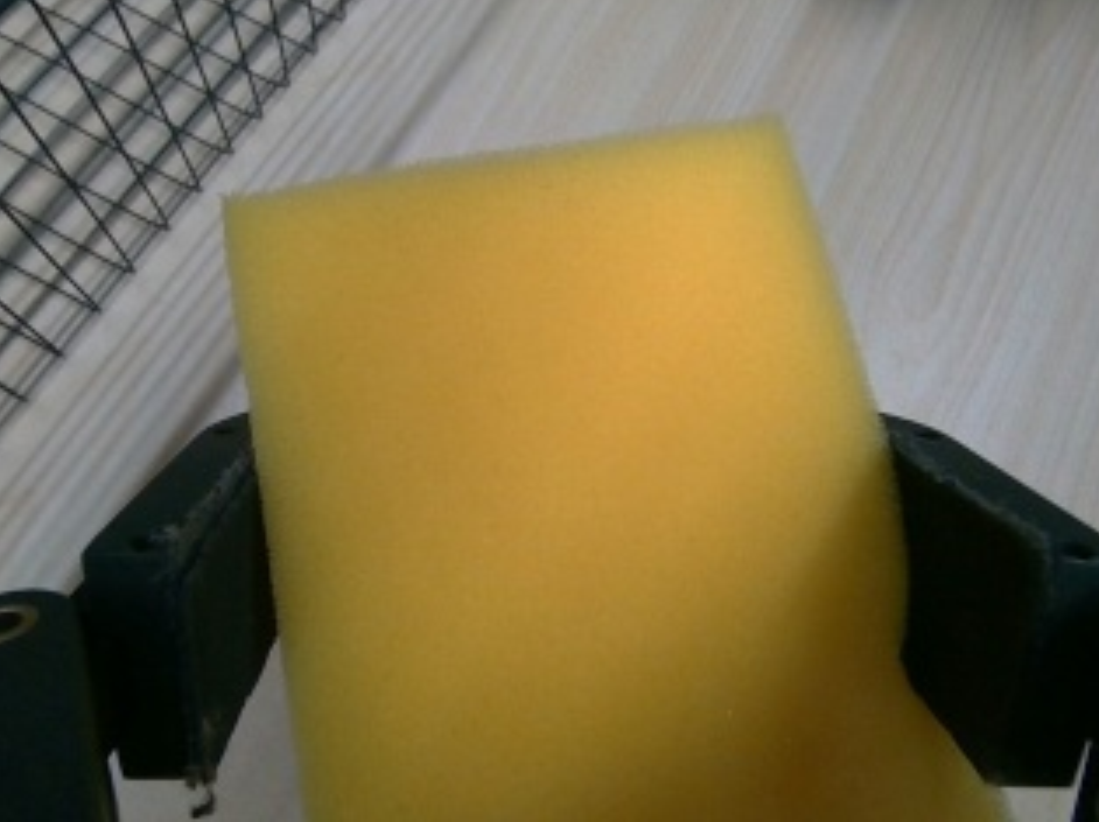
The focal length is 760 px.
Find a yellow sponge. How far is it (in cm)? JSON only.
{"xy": [575, 480], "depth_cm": 7.8}
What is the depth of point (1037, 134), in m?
0.23
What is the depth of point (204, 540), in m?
0.07
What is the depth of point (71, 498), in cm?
17.0
